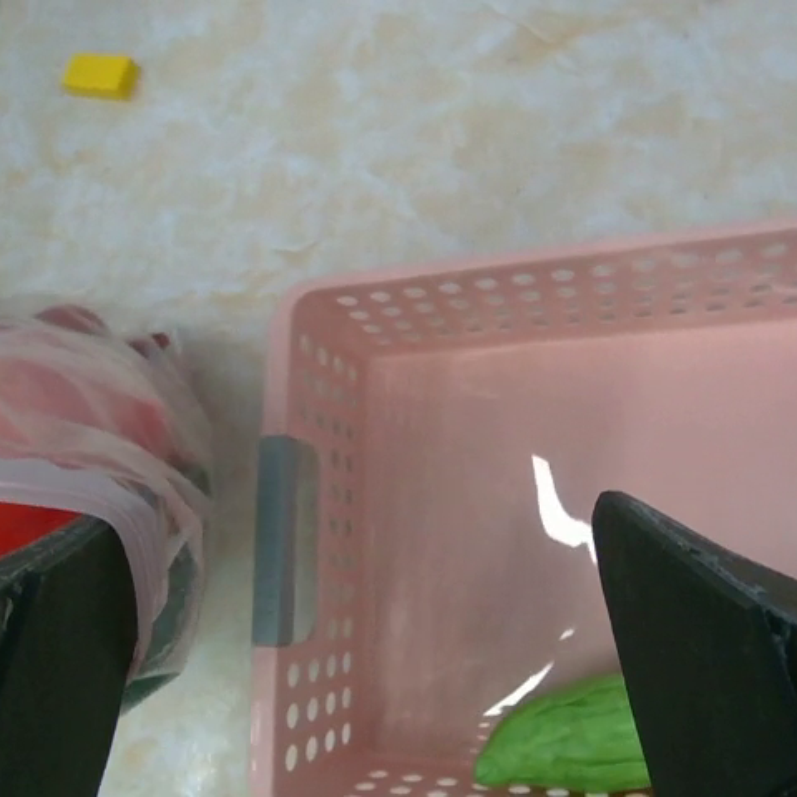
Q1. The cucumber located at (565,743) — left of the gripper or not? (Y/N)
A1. N

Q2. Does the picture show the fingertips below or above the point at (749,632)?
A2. above

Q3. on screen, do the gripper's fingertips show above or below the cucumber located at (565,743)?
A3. above

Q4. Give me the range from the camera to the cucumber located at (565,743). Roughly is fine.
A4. 263 mm

